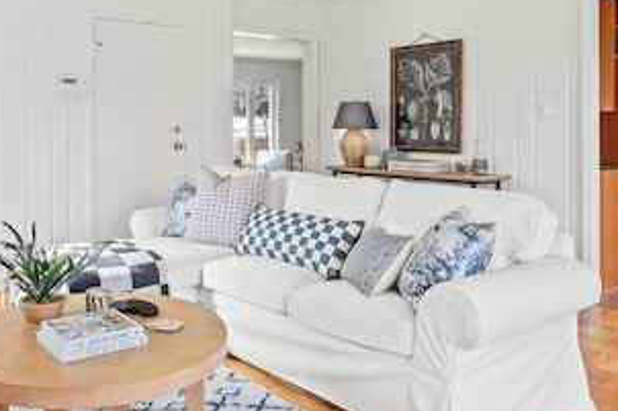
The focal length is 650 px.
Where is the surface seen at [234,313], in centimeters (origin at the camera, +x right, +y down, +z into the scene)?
(-37, 51, 320)

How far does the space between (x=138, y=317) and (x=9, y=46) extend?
279cm

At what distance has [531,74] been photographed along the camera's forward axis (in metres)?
4.72

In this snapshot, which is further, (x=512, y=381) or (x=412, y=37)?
(x=412, y=37)

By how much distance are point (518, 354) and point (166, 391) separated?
132 cm

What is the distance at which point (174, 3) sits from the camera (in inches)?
197

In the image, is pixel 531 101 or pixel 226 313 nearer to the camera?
pixel 226 313

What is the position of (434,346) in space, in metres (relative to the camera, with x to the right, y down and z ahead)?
(0.40, 0.45, 2.32)

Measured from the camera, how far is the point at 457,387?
2287 mm

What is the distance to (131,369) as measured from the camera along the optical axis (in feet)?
6.07

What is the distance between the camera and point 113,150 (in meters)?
4.75

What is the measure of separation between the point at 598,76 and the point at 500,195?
1974 mm

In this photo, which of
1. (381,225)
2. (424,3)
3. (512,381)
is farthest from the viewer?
(424,3)

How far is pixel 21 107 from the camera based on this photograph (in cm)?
423

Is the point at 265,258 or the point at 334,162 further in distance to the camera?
the point at 334,162

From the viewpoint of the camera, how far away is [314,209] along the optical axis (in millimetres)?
3522

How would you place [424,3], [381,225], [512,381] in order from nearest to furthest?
[512,381] → [381,225] → [424,3]

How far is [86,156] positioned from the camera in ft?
15.1

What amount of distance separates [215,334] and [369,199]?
4.57ft

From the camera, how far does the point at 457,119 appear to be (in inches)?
204

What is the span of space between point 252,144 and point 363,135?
494cm

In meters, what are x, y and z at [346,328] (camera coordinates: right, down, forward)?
(0.13, 0.45, 2.60)

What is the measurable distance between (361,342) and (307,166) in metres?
3.88
